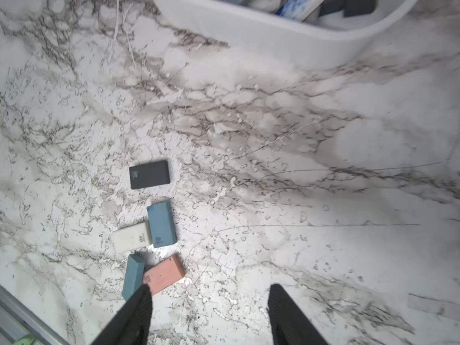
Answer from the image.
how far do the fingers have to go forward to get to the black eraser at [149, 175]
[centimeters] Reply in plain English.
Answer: 15.3 cm.
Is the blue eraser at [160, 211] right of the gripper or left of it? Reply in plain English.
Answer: Left, no doubt.
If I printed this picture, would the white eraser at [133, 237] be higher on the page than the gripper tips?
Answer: Yes.
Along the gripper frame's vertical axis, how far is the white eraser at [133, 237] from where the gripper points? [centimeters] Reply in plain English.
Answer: Move 7.3 cm down.
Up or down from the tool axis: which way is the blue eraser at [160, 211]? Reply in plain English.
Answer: It's down in the gripper's frame.
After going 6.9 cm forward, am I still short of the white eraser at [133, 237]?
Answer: Yes
